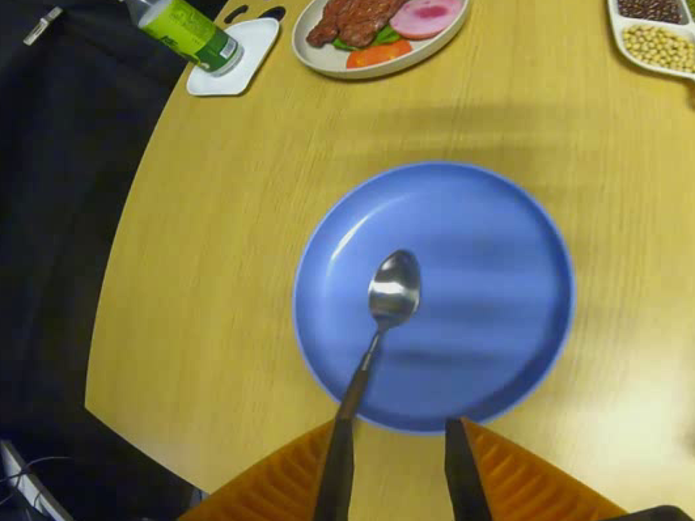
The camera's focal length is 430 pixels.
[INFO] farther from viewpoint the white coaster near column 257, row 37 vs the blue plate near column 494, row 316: The white coaster.
